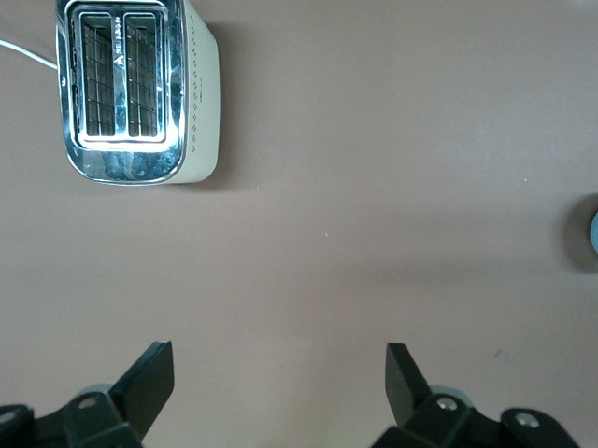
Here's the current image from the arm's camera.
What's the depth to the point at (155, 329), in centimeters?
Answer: 65.6 centimeters
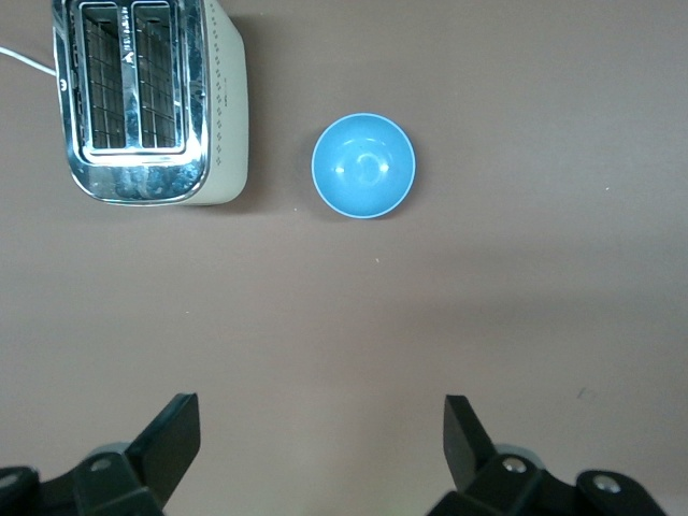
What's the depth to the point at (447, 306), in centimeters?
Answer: 62.1 centimeters
